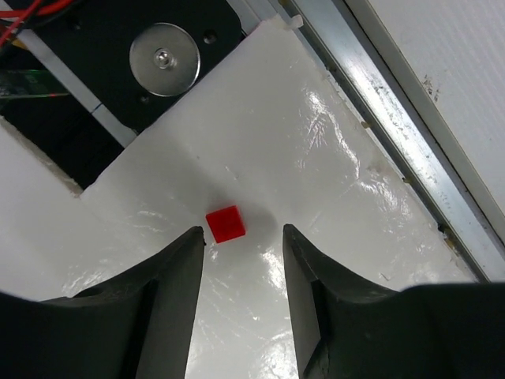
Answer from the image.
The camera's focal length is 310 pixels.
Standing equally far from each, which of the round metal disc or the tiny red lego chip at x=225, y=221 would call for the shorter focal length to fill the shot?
the round metal disc
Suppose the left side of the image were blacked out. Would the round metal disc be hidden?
yes
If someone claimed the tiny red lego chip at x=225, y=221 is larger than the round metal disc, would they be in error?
yes
